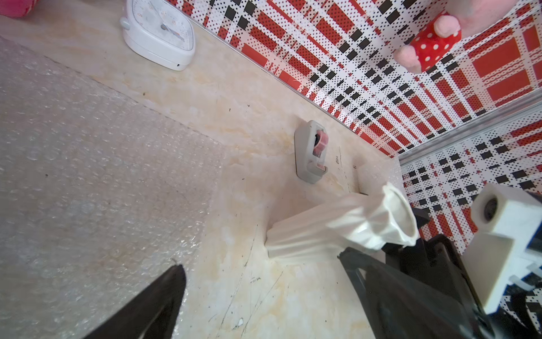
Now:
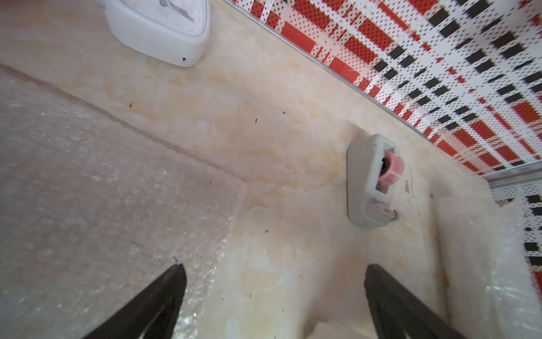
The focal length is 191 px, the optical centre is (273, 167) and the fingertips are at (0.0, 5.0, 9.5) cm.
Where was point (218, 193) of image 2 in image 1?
[208, 152]
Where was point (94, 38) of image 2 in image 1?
[113, 47]
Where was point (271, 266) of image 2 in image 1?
[248, 199]
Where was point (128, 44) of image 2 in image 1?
[139, 53]
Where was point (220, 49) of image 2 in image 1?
[199, 59]
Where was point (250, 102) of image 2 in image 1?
[224, 97]
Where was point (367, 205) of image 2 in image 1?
[307, 164]
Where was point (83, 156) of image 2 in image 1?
[120, 122]
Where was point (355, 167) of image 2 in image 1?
[299, 142]
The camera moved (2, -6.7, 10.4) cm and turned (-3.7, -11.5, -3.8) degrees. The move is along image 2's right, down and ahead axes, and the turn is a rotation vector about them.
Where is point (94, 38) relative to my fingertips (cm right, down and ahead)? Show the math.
In image 1: (113, 47)
Lens distortion: small
Corrected for the turn = (113, 47) rotated by (3.7, 11.5, 3.8) degrees = (172, 38)
Shift in x = 172 - 94 = 78 px
Pixels from centre = 172 - 273 = -101 px
Depth = (focal length * move right - pixels from centre * move ahead) / shift = (191 * 2 - (-101) * 10.4) / 78 = (382 - (-1050.4)) / 78 = 1432.4 / 78 = 18.4 cm
Right of the camera ≈ -17.4 cm
Down from the camera ≈ -11.8 cm
Offset = (right, down, depth) - fingertips = (-17.4, -11.8, 18.4) - (0.0, 5.0, 9.5) = (-17.4, -16.8, 8.9) cm
Is that point where the fingertips would close? no
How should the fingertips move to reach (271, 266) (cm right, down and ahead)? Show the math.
In image 1: (248, 199)
Lens distortion: small
Corrected for the turn = (248, 199) rotated by (3.7, 11.5, 3.8) degrees = (285, 186)
Shift in y = 186 - 266 = -80 px
Pixels from centre = 186 - 167 = 19 px
Depth = (focal length * move down - pixels from centre * move ahead) / shift = (191 * (-6.7) - 19 * 10.4) / (-80) = (-1279.7 - 197.6) / (-80) = -1477.3 / (-80) = 18.5 cm
Right of the camera ≈ -0.2 cm
Down from the camera ≈ 9.0 cm
Offset = (right, down, depth) - fingertips = (-0.2, 9.0, 18.5) - (0.0, 5.0, 9.5) = (-0.2, 4.0, 9.0) cm
Is that point where the fingertips would close? no
